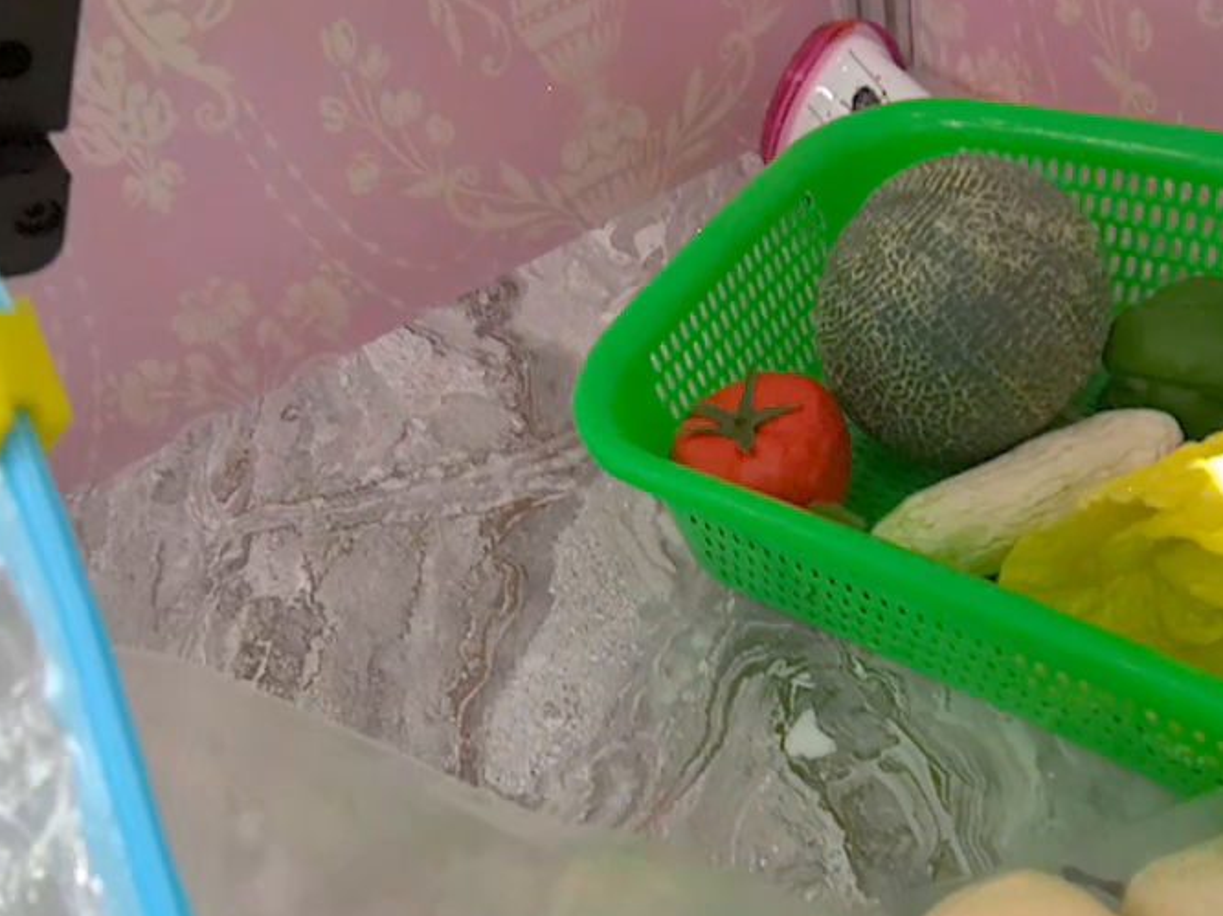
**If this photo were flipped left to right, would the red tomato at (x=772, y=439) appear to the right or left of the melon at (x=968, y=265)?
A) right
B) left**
A

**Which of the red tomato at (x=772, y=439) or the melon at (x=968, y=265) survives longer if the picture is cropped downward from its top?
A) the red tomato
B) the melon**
A

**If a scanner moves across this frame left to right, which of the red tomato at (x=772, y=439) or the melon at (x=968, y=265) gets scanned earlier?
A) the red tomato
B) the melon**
A

